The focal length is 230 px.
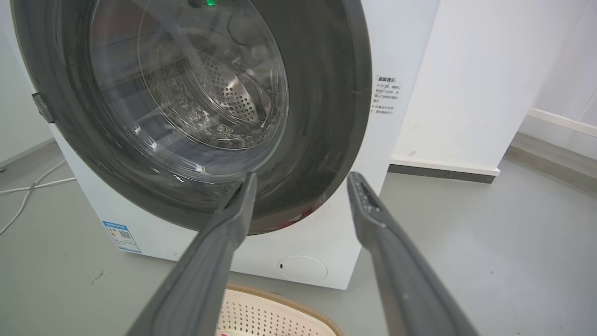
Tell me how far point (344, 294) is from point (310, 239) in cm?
21.3

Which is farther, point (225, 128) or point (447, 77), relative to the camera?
point (447, 77)

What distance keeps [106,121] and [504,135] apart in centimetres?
120.6

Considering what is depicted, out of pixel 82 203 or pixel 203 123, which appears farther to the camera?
pixel 82 203

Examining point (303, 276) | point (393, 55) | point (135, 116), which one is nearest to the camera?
point (393, 55)

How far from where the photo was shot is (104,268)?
0.603 metres

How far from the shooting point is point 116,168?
398 millimetres

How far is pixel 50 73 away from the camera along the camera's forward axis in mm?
320

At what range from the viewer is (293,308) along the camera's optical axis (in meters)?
0.408

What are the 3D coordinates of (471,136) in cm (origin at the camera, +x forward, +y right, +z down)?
(86.2, 67.7, -11.8)

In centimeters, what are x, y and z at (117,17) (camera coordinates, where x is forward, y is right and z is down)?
(30.2, -24.6, -20.6)

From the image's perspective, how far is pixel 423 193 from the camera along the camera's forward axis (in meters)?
0.903

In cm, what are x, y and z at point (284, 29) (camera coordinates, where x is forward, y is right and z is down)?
(24.7, -1.2, -14.9)

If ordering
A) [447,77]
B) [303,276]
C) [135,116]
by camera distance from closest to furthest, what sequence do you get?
1. [135,116]
2. [303,276]
3. [447,77]

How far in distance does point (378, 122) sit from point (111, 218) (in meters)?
0.628

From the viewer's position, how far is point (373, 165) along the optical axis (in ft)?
1.159

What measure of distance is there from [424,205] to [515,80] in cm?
51.9

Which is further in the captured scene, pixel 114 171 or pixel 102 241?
pixel 102 241

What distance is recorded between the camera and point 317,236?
1.526 ft

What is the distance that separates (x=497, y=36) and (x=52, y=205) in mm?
1610

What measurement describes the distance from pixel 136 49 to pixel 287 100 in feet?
0.836

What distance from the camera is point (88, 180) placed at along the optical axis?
18.71 inches

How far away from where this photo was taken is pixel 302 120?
29.7 centimetres
